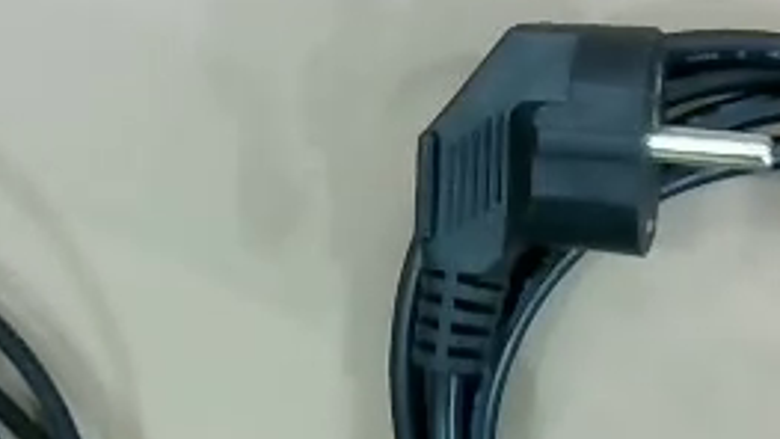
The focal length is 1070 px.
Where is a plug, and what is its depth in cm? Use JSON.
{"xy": [547, 155], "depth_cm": 15.4}
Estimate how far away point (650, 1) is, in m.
0.180
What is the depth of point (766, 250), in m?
0.193
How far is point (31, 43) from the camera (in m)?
0.187
